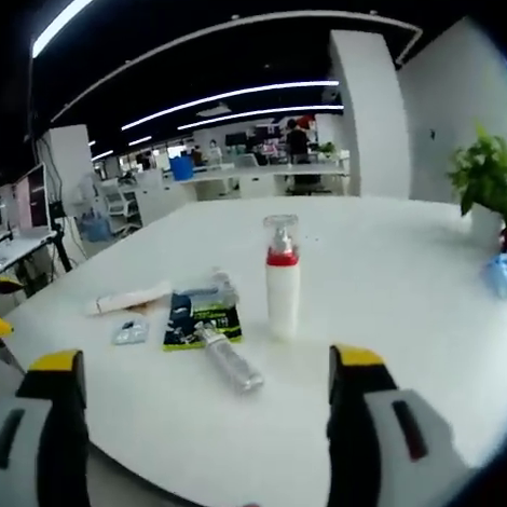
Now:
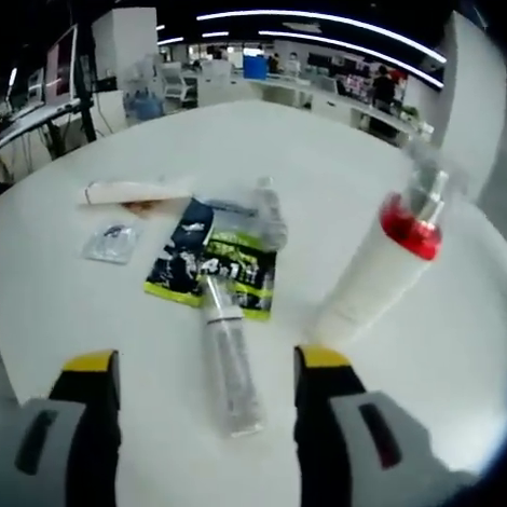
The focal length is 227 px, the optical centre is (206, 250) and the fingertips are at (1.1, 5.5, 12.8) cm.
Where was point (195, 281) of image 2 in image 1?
[193, 335]
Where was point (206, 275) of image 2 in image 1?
[198, 329]
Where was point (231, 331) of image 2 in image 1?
[221, 345]
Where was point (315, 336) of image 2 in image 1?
[274, 336]
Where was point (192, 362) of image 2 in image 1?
[208, 374]
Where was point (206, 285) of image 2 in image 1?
[199, 333]
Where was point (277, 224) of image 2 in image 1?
[230, 290]
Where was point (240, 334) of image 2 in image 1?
[227, 345]
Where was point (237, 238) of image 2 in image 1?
[210, 307]
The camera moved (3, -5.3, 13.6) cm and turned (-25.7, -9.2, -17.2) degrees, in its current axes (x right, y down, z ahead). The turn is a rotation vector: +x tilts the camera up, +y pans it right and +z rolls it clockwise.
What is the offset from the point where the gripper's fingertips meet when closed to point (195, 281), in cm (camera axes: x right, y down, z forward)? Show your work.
Match in image 1: (193, 335)
Lens distortion: too large to triangulate
Depth by eye: about 20.6 cm
Right of the camera = (x - centre x) * depth / focal length = (195 - 206) * 20.6 / 227 = -1.0 cm
Down from the camera = (y - centre y) * depth / focal length = (281 - 250) * 20.6 / 227 = 2.8 cm
From the fingertips = (right, down, depth) - fingertips = (-1.0, 2.8, 20.6) - (1.1, 5.5, 12.8) = (-2.1, -2.7, 7.8) cm
Between the fingers? no
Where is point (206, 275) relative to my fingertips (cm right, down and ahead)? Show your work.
Match in image 1: (198, 329)
Lens distortion: too large to triangulate
Depth by eye: about 20.2 cm
Right of the camera = (x - centre x) * depth / focal length = (206 - 206) * 20.2 / 227 = 0.0 cm
Down from the camera = (y - centre y) * depth / focal length = (275 - 250) * 20.2 / 227 = 2.2 cm
From the fingertips = (right, down, depth) - fingertips = (0.0, 2.2, 20.2) - (1.1, 5.5, 12.8) = (-1.1, -3.3, 7.4) cm
Between the fingers? no
